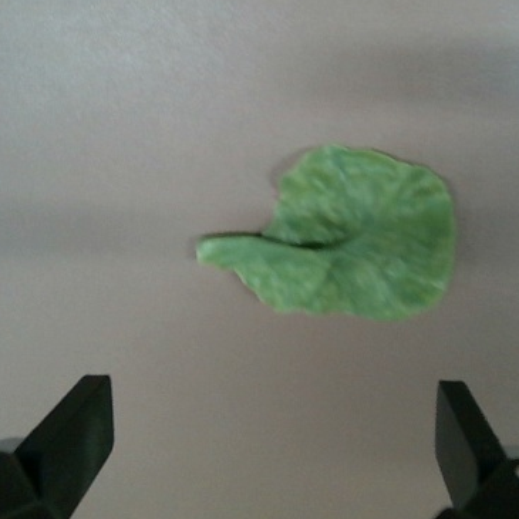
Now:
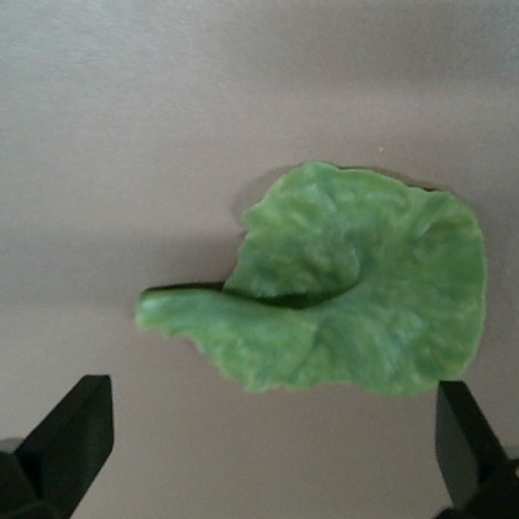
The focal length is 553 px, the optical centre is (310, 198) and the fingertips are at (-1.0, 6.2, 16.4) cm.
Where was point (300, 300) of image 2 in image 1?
[318, 245]
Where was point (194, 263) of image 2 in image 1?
[239, 217]
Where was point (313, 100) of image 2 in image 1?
[331, 99]
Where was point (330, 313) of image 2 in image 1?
[339, 255]
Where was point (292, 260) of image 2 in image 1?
[312, 216]
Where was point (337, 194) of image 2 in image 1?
[346, 167]
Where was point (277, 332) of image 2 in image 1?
[301, 267]
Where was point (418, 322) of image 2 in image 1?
[403, 265]
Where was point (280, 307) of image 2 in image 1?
[304, 249]
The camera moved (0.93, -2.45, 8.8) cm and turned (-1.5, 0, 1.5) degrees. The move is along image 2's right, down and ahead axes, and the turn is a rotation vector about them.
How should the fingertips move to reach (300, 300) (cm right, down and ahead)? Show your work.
Match in image 1: (318, 245)
Lens distortion: small
With the camera's turn undone = (318, 245) rotated by (1.5, 0, -1.5) degrees = (319, 230)
Shift in y = 230 - 300 = -70 px
Pixels from centre = 230 - 198 = 32 px
Depth = (focal length * move down - pixels from centre * move ahead) / shift = (553 * (-2.45) - 32 * 8.8) / (-70) = (-1354.85 - 281.6) / (-70) = -1636.45 / (-70) = 23.4 cm
Right of the camera = (x - centre x) * depth / focal length = (300 - 310) * 23.4 / 553 = -0.4 cm
Down from the camera = (y - centre y) * depth / focal length = (300 - 198) * 23.4 / 553 = 4.3 cm
From the fingertips = (right, down, depth) - fingertips = (-0.4, 4.3, 23.4) - (-1.0, 6.2, 16.4) = (0.6, -1.9, 7.0) cm
Would the fingertips close on that exact spot? no
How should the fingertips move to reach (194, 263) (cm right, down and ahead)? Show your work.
Match in image 1: (239, 217)
Lens distortion: small
With the camera's turn undone = (239, 217) rotated by (1.5, 0, -1.5) degrees = (239, 204)
Shift in y = 204 - 263 = -59 px
Pixels from centre = 204 - 198 = 6 px
Depth = (focal length * move down - pixels from centre * move ahead) / shift = (553 * (-2.45) - 6 * 8.8) / (-59) = (-1354.85 - 52.8) / (-59) = -1407.65 / (-59) = 23.9 cm
Right of the camera = (x - centre x) * depth / focal length = (194 - 310) * 23.9 / 553 = -5.0 cm
Down from the camera = (y - centre y) * depth / focal length = (263 - 198) * 23.9 / 553 = 2.8 cm
From the fingertips = (right, down, depth) - fingertips = (-5.0, 2.8, 23.9) - (-1.0, 6.2, 16.4) = (-4.0, -3.4, 7.5) cm
Would the fingertips close on that exact spot? no
